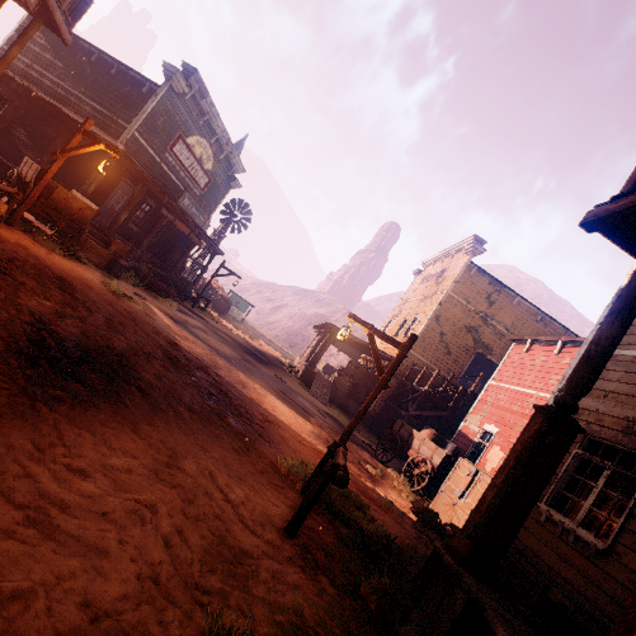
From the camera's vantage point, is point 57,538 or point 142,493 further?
point 142,493

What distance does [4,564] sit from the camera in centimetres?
205

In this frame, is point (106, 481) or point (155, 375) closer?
point (106, 481)

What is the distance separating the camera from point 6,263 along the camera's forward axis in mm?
6758

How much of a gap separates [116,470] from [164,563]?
1009 millimetres

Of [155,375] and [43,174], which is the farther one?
[43,174]

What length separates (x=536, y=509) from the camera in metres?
7.28

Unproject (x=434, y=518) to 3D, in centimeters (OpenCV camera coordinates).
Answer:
(246, 425, 897)

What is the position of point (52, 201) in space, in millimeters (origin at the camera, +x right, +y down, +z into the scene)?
(-7096, -3128, 10390)

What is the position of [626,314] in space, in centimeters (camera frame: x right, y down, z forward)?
(297, -5, 407)

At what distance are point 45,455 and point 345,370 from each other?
68.4 ft

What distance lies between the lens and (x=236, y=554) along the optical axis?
11.6 feet

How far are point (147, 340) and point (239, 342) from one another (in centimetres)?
1322

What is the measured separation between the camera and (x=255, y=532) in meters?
4.11

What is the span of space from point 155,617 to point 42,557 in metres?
0.72

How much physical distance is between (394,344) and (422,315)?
639 inches

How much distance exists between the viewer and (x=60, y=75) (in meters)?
16.8

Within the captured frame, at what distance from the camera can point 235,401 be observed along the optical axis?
8605mm

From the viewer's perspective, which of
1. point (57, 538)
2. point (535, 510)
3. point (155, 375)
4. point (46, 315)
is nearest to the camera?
point (57, 538)

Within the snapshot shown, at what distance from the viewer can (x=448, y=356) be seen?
75.9ft

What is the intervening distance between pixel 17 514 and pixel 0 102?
2414 cm

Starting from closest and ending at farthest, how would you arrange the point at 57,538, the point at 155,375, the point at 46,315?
the point at 57,538, the point at 46,315, the point at 155,375

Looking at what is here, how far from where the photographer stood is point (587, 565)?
595 centimetres
